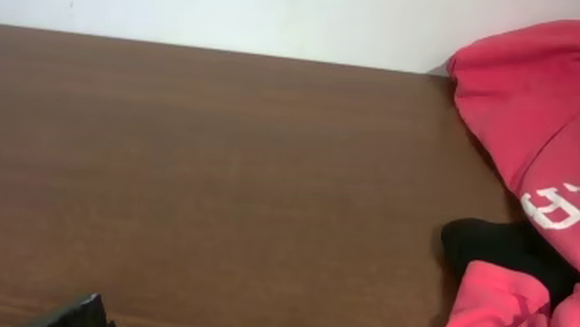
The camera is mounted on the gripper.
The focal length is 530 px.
<question>From where this photo was taken, how far away is the point at 451,290? Measure in inches. Leave out the unit.</question>
<answer>13.0</answer>
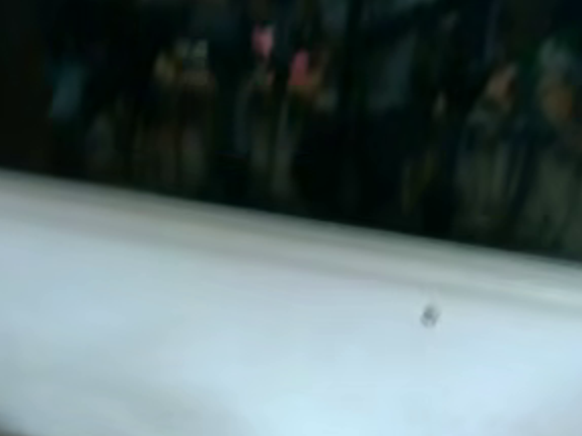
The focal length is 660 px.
<question>From where this photo was taken, how far away is the point at 268,19? Measure in inches. Leave out the unit.</question>
<answer>25.8</answer>
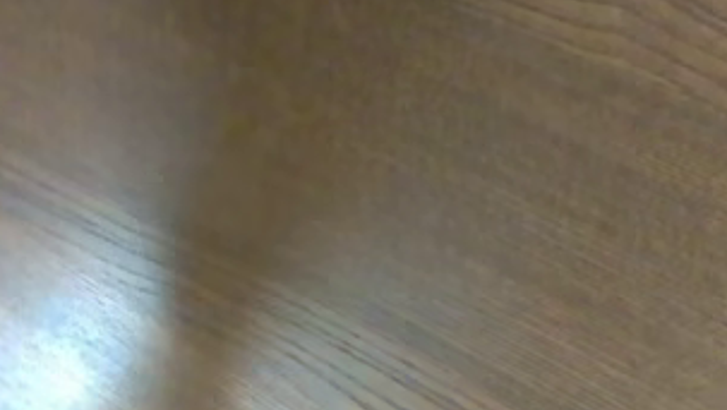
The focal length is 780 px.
<question>From where this photo was taken, how far away is the point at 490,233? Measure in inches. Leave out the unit.</question>
<answer>10.9</answer>
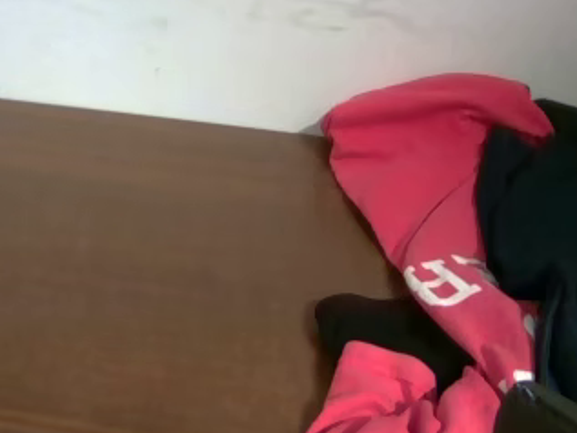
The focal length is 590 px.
<question>From where this photo was taken, how far away is the point at 374,95? Measure in inches. Leave out the unit.</question>
<answer>22.8</answer>
